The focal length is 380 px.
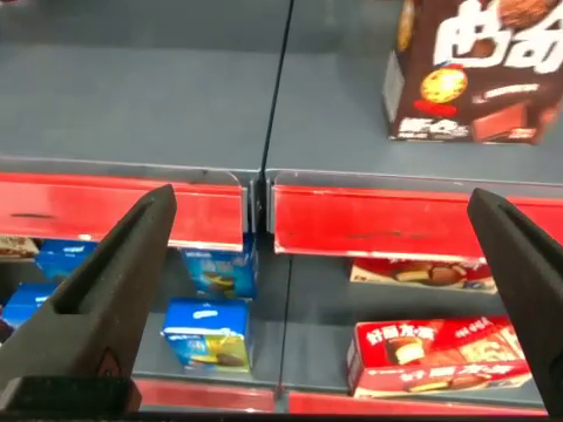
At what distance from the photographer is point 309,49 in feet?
0.98

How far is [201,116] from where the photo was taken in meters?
0.25

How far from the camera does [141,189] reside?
0.22 m

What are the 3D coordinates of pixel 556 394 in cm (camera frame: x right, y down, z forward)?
(5.9, 3.9, 7.9)

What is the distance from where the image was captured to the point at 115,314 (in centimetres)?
8.1

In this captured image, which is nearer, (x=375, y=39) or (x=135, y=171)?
(x=135, y=171)

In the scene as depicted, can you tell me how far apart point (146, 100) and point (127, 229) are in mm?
190

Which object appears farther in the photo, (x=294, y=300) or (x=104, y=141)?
(x=294, y=300)

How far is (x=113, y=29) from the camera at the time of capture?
0.33 meters

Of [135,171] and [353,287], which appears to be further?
[353,287]

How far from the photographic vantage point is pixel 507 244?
0.10 meters

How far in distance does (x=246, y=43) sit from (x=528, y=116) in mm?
211

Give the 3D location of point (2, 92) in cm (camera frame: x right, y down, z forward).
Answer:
(-19.5, -8.4, 27.2)

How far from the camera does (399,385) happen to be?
0.45m

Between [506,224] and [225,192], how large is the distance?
0.14m

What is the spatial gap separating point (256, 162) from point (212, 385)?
0.40 m

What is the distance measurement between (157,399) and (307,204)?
18.07 inches

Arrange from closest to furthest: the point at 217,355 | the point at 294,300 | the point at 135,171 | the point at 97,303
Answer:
the point at 97,303 < the point at 135,171 < the point at 217,355 < the point at 294,300

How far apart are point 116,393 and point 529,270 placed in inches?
3.58

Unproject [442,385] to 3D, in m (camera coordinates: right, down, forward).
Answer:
(0.200, 0.216, 0.461)

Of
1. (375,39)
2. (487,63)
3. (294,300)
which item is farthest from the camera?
(294,300)

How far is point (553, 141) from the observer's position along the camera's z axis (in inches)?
8.79

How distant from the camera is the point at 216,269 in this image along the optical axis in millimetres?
528
